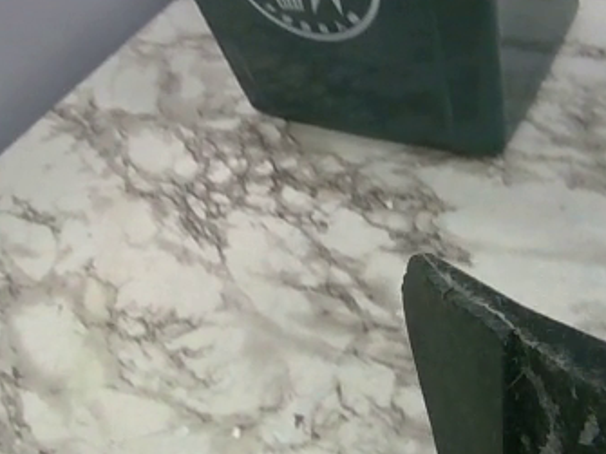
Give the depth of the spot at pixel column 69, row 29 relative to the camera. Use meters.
Approximately 0.860 m.
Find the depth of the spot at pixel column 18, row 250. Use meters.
0.687 m or so.
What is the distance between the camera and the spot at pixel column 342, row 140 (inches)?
Close to 26.1 in.
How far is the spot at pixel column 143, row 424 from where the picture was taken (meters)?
The camera is 0.528 m from the spot at pixel column 143, row 424.
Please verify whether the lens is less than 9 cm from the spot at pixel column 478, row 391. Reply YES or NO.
NO.
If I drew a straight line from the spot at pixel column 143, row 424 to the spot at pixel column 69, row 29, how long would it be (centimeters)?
I get 54.7 cm.
